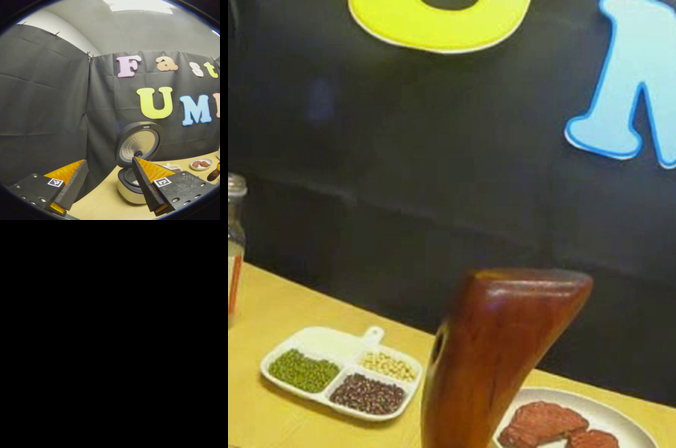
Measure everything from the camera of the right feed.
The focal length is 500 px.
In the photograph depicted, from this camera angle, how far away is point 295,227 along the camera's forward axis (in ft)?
2.594

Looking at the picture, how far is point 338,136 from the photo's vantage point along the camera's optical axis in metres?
0.765

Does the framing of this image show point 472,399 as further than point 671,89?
No

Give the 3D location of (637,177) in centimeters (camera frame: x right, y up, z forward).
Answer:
(29.0, 8.7, 72.3)

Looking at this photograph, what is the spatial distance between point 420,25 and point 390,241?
401 mm

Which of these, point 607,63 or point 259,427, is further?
point 607,63

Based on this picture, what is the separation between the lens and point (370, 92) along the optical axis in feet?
2.467

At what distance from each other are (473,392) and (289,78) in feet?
2.578

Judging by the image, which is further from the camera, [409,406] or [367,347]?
[367,347]

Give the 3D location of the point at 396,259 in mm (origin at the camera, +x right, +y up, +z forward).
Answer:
(-91, -64, 780)

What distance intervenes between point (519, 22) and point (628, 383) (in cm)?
70.3

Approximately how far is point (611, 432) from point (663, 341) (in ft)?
0.979

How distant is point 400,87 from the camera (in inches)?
29.40

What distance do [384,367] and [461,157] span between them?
0.383m

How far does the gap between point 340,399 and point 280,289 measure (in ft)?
1.015

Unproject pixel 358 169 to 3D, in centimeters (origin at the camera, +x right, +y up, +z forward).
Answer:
(-15.1, 10.0, 76.9)

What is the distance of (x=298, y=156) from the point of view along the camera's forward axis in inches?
30.48

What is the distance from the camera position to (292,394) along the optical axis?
1.474 feet

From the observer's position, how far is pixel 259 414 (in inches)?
15.78

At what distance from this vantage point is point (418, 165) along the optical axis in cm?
75.9

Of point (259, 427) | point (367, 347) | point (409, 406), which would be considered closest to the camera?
point (259, 427)

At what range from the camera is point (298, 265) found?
31.45 inches

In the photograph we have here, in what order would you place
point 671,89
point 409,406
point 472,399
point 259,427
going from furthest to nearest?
point 671,89 → point 409,406 → point 259,427 → point 472,399
